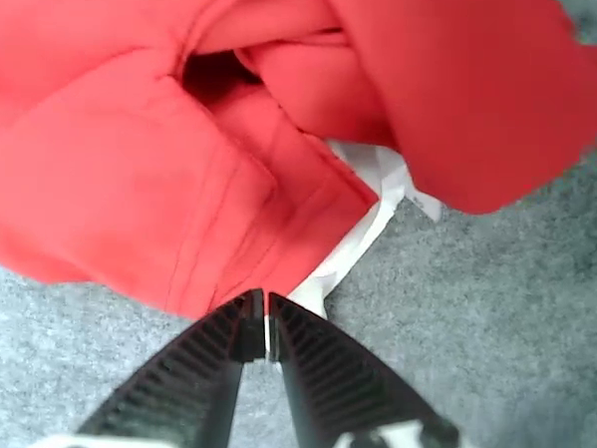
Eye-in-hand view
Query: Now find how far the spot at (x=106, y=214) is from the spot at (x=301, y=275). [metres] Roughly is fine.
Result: 0.07 metres.
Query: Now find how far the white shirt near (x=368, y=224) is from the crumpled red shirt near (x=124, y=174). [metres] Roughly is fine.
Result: 0.08 metres.
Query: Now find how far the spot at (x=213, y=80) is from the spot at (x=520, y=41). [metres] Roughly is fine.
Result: 0.08 metres.
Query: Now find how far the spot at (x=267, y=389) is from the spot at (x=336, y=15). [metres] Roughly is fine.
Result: 0.18 metres.
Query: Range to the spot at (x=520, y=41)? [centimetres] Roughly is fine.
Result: 10 centimetres.
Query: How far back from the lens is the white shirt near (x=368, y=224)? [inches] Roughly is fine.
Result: 6 inches.
